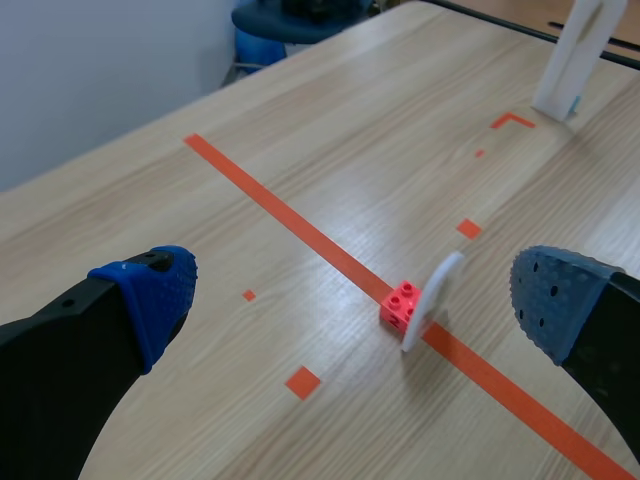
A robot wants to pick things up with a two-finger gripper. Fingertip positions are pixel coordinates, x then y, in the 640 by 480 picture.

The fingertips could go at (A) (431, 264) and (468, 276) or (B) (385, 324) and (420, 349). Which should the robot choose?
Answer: A

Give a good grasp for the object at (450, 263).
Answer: [[415, 285], [450, 307]]

